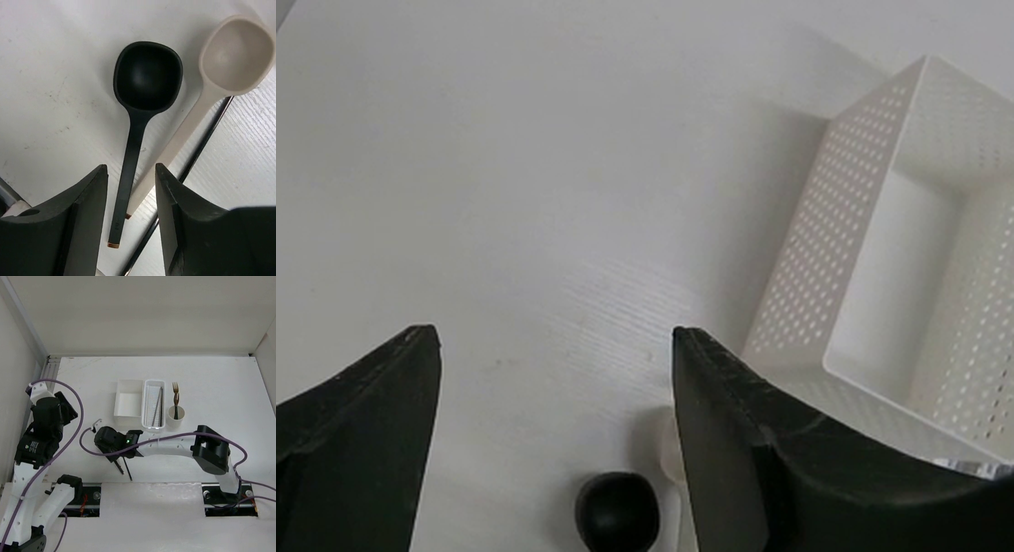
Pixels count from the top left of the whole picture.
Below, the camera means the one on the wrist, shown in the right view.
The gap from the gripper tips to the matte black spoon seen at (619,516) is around 10 inches.
